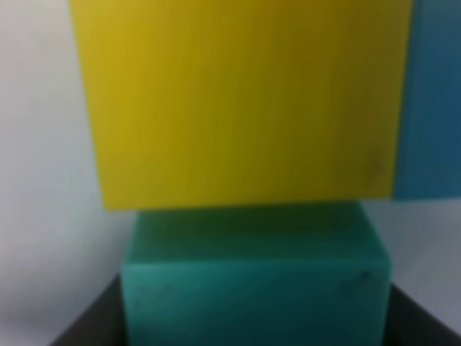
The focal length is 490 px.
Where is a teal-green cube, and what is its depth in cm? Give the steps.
Location: (255, 280)
Endpoints: (122, 274), (389, 274)
Size in pixels = 389 − 122 = 267 px
True size ≈ 4.4 cm
Distance from the camera = focal length × true size ÷ size in pixels = 490 × 4.4 ÷ 267 = 8.1 cm
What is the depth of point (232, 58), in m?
0.068
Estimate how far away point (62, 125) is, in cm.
10.7
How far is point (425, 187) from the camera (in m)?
0.076
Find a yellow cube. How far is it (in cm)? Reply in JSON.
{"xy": [237, 76], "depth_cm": 6.9}
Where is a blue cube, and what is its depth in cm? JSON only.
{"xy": [446, 91], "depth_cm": 7.3}
